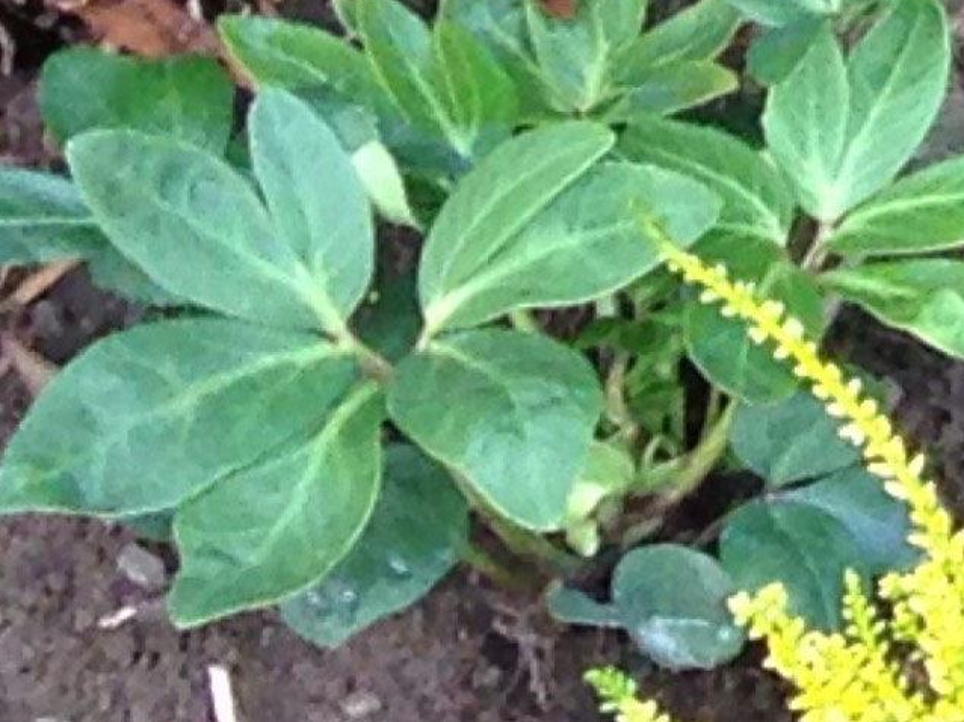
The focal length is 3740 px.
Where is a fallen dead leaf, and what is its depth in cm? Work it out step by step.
Pixel: (147, 24)
Opposite edges: (80, 11), (213, 38)
Size in the image = sqrt((213 - 80)**2 + (38 - 11)**2) = 136 px
Physical size ~ 3.7 cm
Depth = focal length * physical size / size in the image = 3740 * 3.7 / 136 = 101.8 cm
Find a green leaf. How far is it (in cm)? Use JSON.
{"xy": [163, 416], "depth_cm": 84.6}
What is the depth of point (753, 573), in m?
0.902
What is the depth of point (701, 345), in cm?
85.3
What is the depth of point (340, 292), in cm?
85.4
